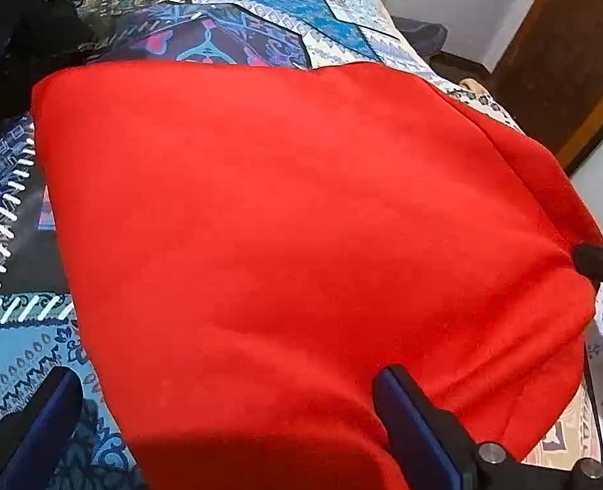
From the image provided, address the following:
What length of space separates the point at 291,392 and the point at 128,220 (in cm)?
6.7

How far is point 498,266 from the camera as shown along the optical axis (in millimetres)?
157

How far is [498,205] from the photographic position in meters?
0.186

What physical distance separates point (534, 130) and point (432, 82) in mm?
1644

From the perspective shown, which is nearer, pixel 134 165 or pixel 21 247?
pixel 134 165

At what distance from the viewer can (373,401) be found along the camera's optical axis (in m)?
0.109

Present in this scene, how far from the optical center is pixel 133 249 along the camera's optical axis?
104mm

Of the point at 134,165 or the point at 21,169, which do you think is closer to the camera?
the point at 134,165

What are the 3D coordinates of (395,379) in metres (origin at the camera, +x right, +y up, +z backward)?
(0.027, -0.037, -0.104)

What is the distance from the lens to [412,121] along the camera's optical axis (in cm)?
20.1

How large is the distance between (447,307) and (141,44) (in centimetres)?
27.9

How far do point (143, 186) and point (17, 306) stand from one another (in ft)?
0.278

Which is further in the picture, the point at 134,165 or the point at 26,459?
the point at 134,165

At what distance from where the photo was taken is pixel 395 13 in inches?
61.42

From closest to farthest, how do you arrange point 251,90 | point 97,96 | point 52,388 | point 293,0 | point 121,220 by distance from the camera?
1. point 52,388
2. point 121,220
3. point 97,96
4. point 251,90
5. point 293,0

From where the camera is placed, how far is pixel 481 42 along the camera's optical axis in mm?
1826

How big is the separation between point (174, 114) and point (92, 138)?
32 mm

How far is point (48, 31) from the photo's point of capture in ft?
0.808

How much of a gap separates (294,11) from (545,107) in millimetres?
1719

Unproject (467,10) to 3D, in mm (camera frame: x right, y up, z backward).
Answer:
(887, 1160, -1619)

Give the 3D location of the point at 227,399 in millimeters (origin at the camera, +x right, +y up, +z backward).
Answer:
(-17, -37, -87)

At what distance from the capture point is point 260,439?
85 millimetres

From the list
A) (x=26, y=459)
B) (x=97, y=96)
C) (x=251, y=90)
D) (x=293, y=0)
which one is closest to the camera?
(x=26, y=459)
